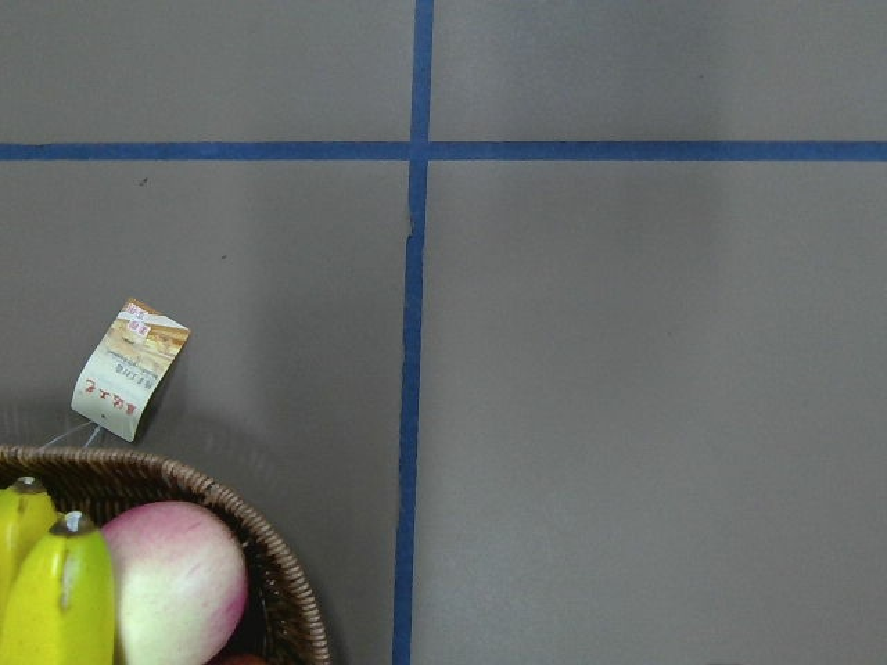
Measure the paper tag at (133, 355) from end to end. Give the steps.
Real size ≈ 7.1 cm
Edge pixels: (98, 423), (157, 312)
Size in pixels = sqrt((157 - 98)^2 + (423 - 312)^2) = 126 px
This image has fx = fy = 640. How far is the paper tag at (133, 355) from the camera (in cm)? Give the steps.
Distance = focal length * real size / size in pixels = 640 * 7.1 / 126 = 36.1 cm
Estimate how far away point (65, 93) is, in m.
0.374
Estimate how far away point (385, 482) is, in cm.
35.3
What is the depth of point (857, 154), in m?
0.325
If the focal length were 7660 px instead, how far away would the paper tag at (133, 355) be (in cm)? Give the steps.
Distance = focal length * real size / size in pixels = 7660 * 7.1 / 126 = 431.6 cm
